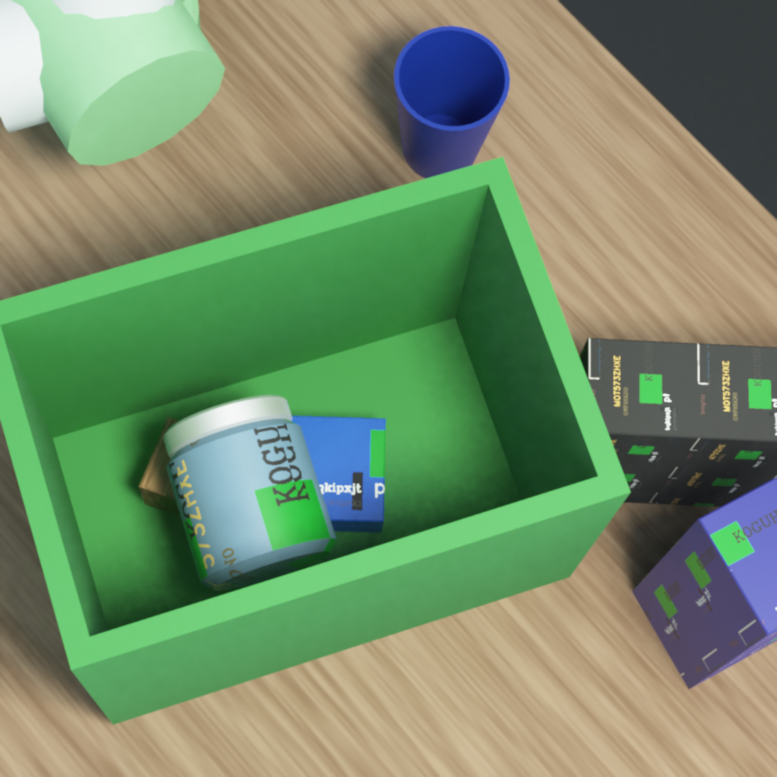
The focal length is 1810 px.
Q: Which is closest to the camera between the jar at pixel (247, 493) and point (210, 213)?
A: The jar at pixel (247, 493)
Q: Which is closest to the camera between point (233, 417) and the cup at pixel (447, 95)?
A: Point (233, 417)
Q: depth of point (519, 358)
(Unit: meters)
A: ~1.045 meters
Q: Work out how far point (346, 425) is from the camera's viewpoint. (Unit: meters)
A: ~1.140 meters
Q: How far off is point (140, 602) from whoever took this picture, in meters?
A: ~1.131 meters
